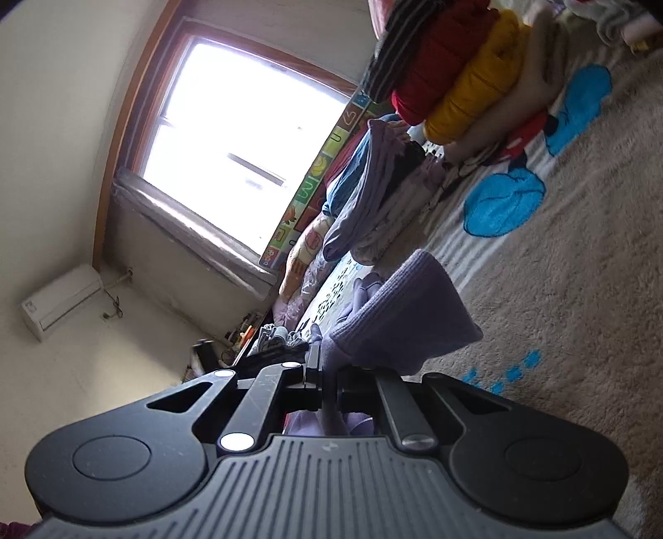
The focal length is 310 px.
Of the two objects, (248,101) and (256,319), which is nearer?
(248,101)

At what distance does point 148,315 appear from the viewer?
231.3cm

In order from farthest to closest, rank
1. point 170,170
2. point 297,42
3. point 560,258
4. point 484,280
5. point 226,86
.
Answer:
1. point 170,170
2. point 226,86
3. point 297,42
4. point 484,280
5. point 560,258

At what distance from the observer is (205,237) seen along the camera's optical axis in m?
1.966

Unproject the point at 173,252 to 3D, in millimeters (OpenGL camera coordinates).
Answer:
(-1204, 215, -2187)

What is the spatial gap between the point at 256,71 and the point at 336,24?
603 mm

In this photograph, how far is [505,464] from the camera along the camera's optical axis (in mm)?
48

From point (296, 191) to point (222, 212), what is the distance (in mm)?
623

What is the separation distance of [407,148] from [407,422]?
1.592 ft

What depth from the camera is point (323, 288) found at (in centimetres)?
137.7

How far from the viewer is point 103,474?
0.128 feet

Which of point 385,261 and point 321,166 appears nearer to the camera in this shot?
point 385,261

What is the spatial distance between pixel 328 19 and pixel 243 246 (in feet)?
5.313

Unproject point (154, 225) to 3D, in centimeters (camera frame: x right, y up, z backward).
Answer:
(-129.5, 40.3, -201.9)

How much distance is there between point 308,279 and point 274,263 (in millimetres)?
565

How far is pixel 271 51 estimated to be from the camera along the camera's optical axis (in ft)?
4.892

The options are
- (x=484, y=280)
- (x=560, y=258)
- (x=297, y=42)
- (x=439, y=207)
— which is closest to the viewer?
(x=560, y=258)

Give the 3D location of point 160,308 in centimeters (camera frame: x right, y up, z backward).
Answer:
(-147.9, -25.1, -244.3)

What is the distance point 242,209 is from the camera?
2.043 meters

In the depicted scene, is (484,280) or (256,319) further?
(256,319)

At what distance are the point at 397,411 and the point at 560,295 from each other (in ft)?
0.376

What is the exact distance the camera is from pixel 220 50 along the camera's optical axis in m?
1.586

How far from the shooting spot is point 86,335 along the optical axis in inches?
71.77
